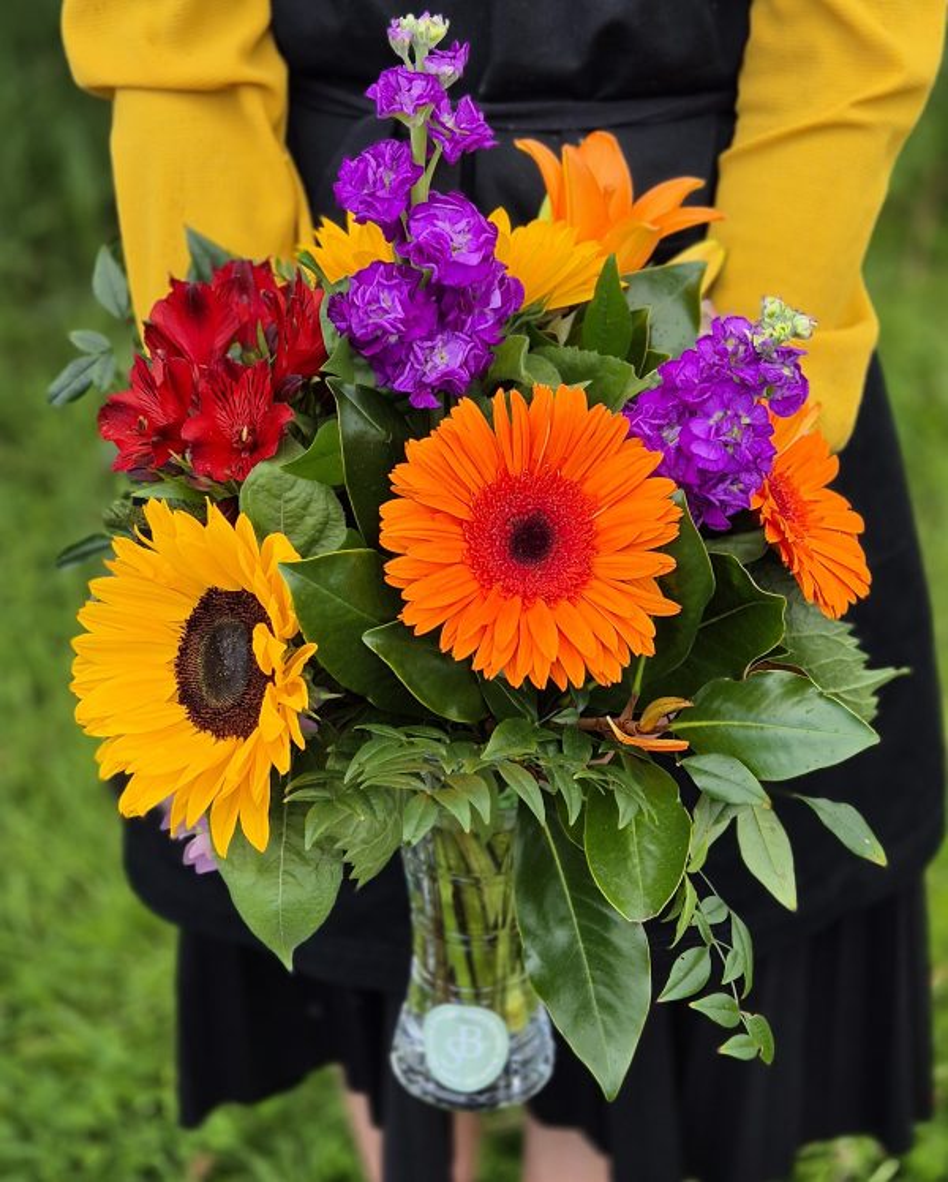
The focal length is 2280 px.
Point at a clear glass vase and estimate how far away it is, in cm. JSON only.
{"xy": [468, 977], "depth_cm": 95.5}
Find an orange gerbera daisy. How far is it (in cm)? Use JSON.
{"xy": [533, 538], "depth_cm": 80.0}
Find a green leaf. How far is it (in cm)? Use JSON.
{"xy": [580, 952], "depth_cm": 86.2}
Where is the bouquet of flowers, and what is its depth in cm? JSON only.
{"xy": [479, 591], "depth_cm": 79.4}
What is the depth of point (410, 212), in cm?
80.2
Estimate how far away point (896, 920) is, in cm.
120.5
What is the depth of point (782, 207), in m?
1.011
